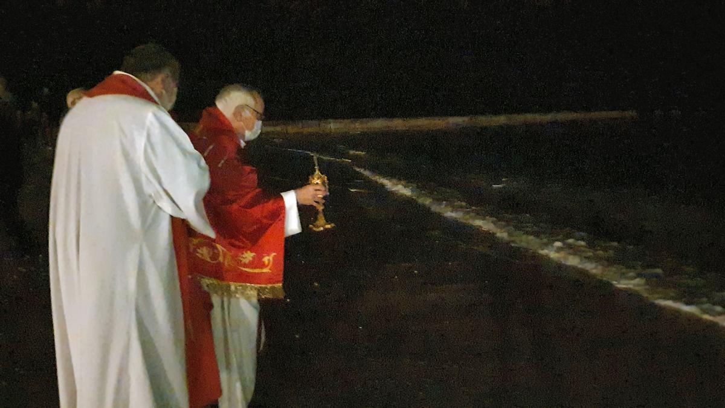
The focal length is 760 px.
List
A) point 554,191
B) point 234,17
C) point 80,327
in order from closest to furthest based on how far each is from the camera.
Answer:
point 80,327 → point 554,191 → point 234,17

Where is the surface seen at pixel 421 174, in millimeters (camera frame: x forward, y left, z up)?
(13727, -1060, 533)

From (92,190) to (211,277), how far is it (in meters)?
0.74

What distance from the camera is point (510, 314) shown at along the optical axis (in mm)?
5691

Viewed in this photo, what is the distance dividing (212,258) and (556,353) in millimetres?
2527

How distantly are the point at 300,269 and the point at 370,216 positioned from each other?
275cm

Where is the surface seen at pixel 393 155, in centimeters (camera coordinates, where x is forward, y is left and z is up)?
(1694, -69, 109)

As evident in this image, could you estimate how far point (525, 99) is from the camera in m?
25.2

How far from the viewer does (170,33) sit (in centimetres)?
2631

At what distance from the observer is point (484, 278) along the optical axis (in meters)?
6.71

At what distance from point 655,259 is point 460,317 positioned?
275 centimetres

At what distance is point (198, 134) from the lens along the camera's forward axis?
3312mm

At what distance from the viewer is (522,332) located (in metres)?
5.29

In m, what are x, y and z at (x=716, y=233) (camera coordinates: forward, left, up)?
(8.76, -4.07, -0.33)

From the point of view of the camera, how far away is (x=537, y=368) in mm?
4602

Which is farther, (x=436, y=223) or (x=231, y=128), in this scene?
(x=436, y=223)

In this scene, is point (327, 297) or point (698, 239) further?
point (698, 239)

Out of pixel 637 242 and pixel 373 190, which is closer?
pixel 637 242

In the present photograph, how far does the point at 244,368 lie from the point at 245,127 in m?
1.14

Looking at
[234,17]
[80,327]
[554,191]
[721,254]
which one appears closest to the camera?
[80,327]

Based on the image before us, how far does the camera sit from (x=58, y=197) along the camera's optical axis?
2.93 meters

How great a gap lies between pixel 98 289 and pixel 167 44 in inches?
954

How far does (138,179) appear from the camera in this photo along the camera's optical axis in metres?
2.82
